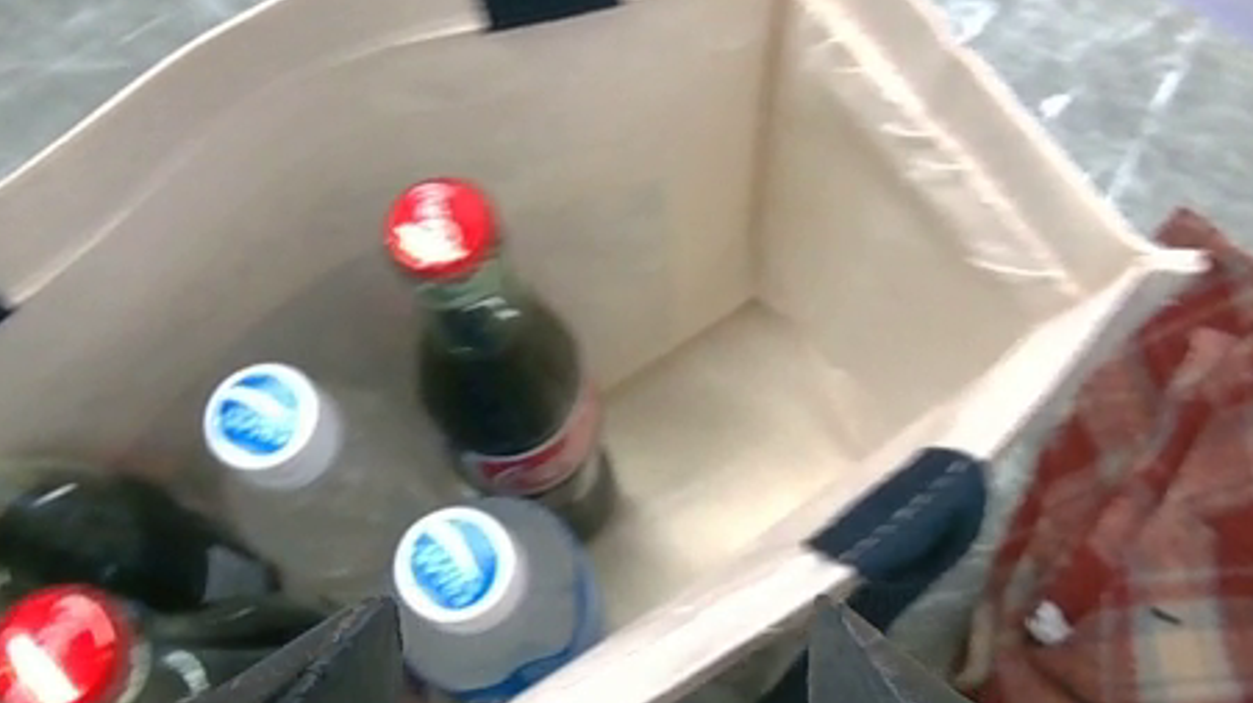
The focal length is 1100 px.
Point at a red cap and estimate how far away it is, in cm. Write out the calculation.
Location: (445, 229)
Endpoints: (384, 229), (498, 229)
Apparent size = 498 - 384 = 114 px
Real size ≈ 2.7 cm
Distance from the camera = focal length * real size / apparent size = 1100 * 2.7 / 114 = 26.1 cm
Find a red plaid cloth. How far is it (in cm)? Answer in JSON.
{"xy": [1201, 551], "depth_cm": 44.8}
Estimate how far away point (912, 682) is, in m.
0.110
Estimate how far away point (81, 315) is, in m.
0.290
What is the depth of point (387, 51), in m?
0.293
